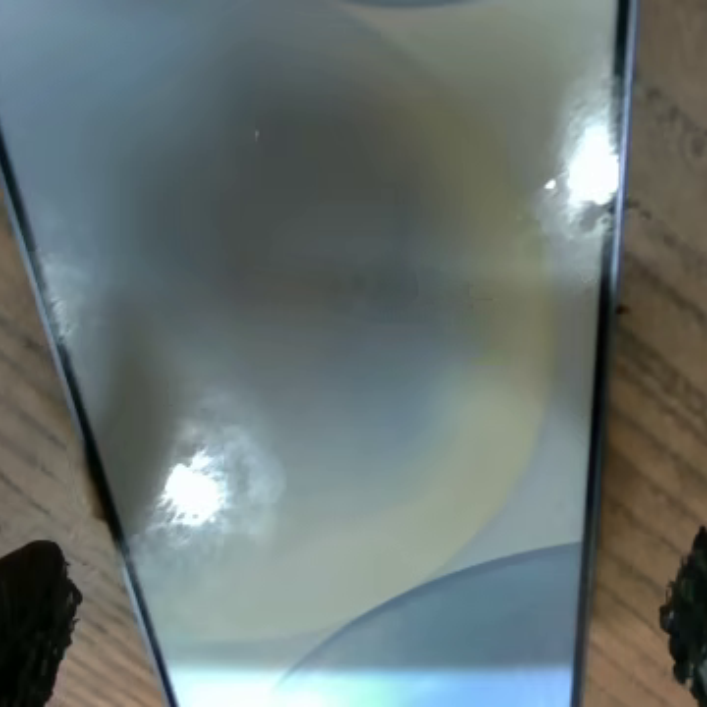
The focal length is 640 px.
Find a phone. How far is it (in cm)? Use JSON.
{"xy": [313, 175], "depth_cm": 8.3}
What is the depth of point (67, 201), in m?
0.08
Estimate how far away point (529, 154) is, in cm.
8.3
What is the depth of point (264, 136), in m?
0.08
